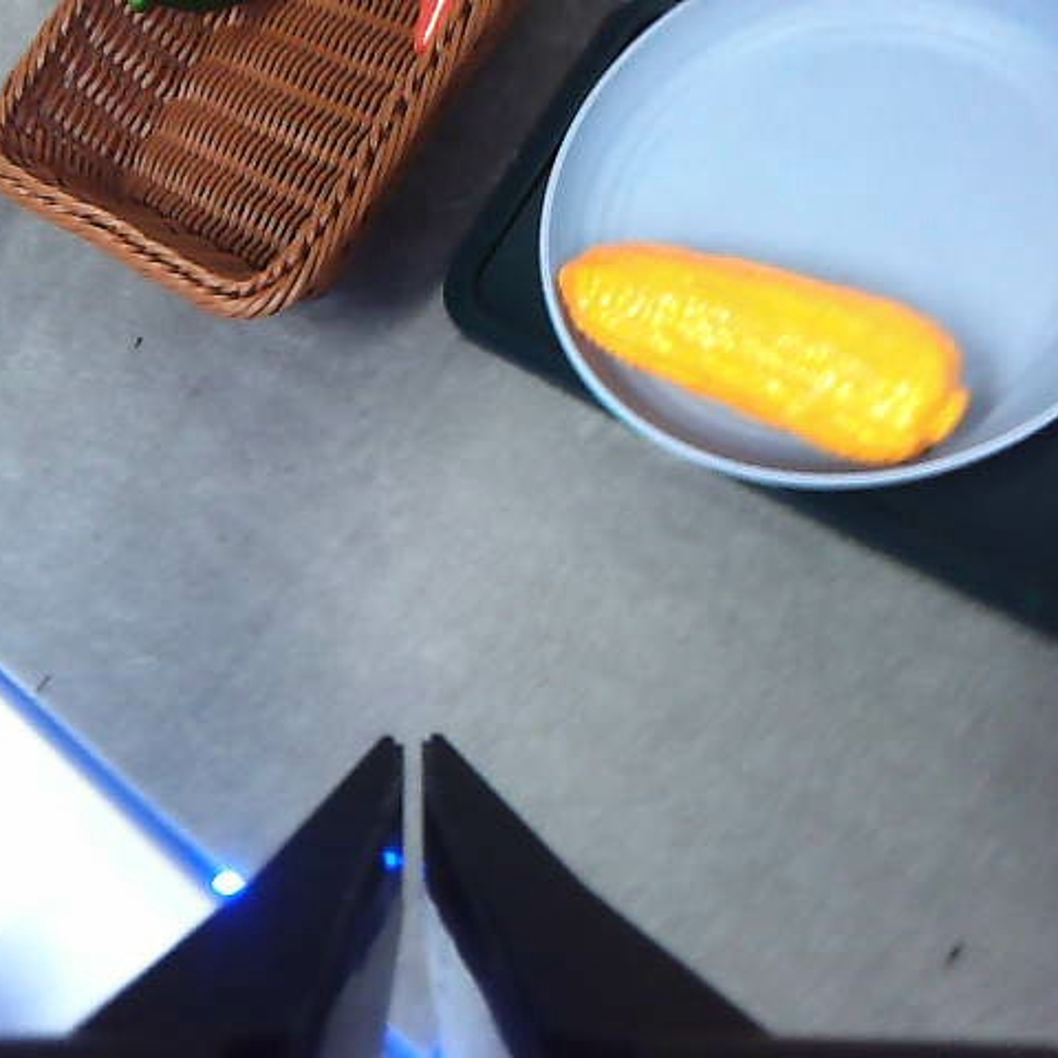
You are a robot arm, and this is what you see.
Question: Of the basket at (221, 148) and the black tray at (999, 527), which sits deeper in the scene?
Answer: That would be the basket.

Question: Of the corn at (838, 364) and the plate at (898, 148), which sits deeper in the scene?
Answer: That would be the plate.

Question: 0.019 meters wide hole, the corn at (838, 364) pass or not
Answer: No

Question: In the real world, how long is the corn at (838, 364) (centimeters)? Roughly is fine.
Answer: 13 centimeters.

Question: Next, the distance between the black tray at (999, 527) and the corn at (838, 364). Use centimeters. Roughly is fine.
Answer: Estimated: 7 centimeters.

